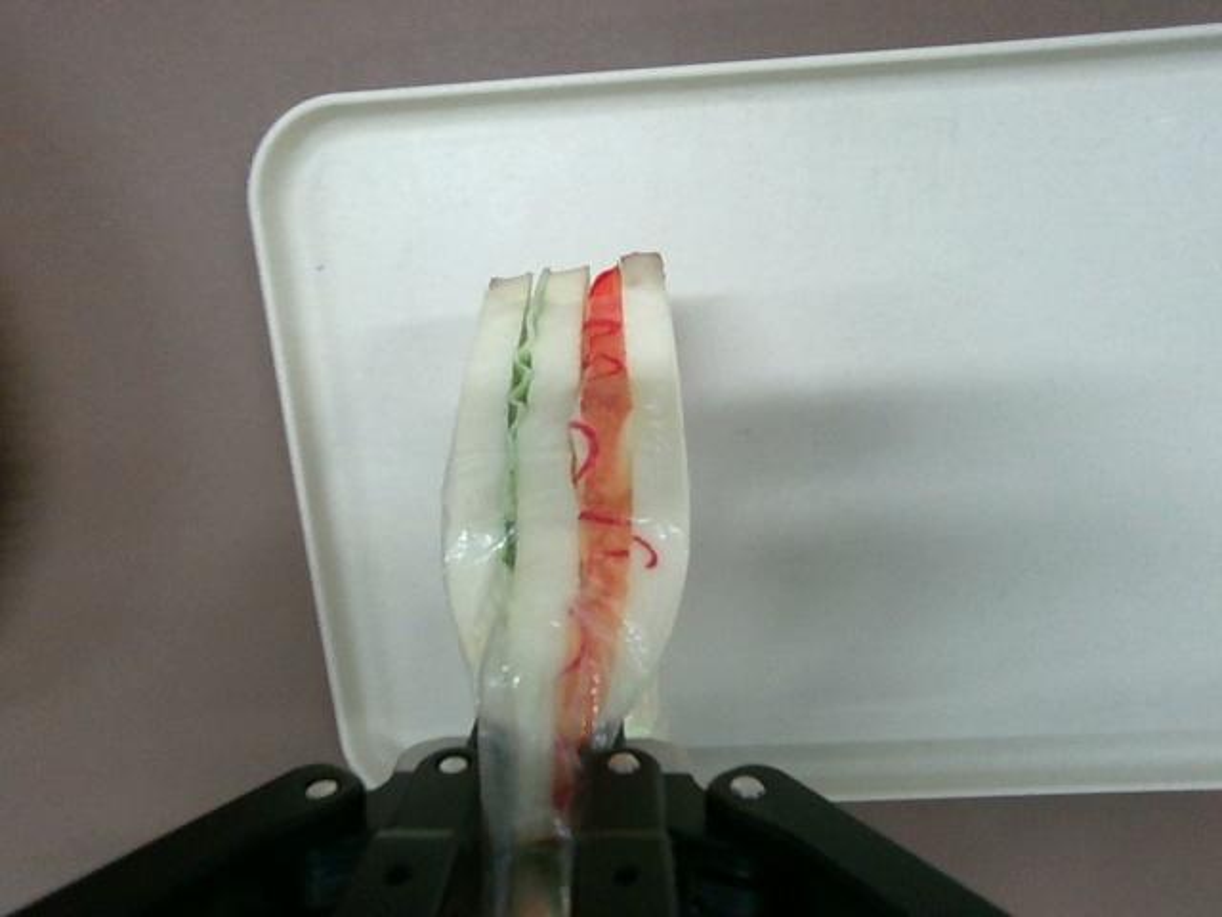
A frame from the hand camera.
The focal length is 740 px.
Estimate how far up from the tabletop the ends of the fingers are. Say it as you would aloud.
Twelve centimetres
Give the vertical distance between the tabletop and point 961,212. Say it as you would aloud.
Zero centimetres
